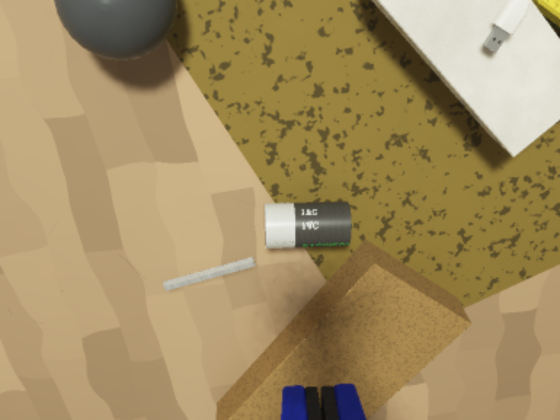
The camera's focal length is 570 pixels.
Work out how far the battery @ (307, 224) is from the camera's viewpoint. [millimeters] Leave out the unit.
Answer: 401
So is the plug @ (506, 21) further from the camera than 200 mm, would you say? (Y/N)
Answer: Y
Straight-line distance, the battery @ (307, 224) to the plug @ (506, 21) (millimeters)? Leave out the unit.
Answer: 174
